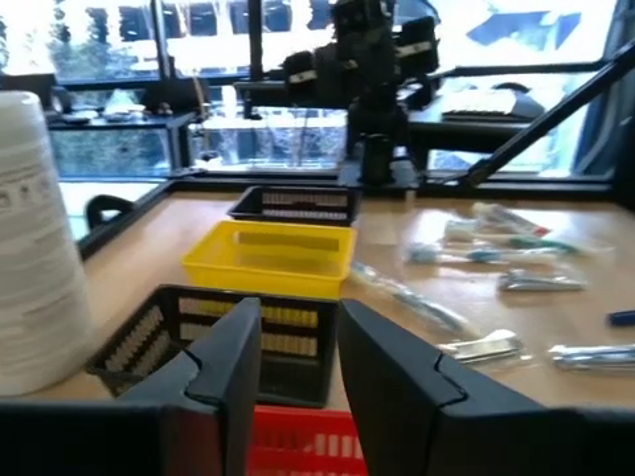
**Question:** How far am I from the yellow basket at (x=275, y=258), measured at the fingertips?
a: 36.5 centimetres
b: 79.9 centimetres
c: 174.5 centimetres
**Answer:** a

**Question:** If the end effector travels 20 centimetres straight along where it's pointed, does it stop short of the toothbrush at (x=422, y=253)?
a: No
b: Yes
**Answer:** b

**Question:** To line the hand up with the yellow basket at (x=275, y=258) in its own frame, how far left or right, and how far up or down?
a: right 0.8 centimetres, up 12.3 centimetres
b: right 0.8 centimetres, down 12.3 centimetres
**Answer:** b

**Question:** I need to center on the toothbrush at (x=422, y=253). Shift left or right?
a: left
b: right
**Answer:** b

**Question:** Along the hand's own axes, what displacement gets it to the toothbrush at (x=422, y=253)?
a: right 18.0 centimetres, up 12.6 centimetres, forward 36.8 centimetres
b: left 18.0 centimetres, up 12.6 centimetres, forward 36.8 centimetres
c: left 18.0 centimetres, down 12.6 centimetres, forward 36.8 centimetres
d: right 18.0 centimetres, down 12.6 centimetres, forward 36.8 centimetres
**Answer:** d

